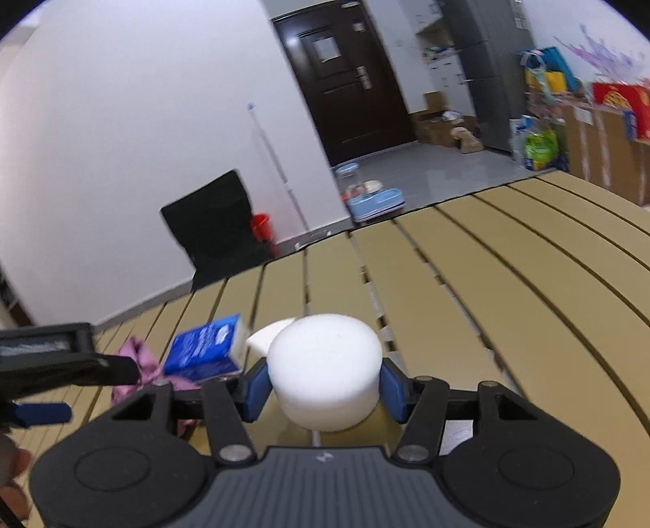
Let me know whether point (183, 238) is farther from the camera than 50 cm. -> yes
Say how much deeper point (449, 191) sits than point (485, 429). -> 168.2 cm.
Determine the additional camera distance of point (418, 201) over point (452, 307). -> It's 154.0 cm deeper.
What is the distance between the camera and point (157, 153)? -> Roughly 131.0 cm.
Guess how far point (438, 328) is from the lens. -> 19.9 cm from the camera.
I want to know how far point (449, 191) is from point (438, 328). -> Roughly 183.0 cm.
